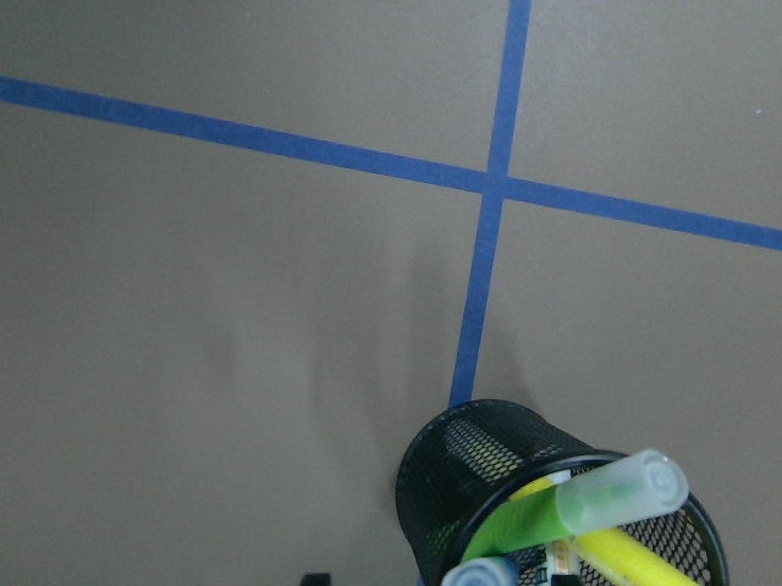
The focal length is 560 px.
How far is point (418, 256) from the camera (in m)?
0.252
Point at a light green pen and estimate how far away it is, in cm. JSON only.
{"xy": [639, 487], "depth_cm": 14.6}
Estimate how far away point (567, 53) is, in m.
0.260
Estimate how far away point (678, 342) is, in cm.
26.9
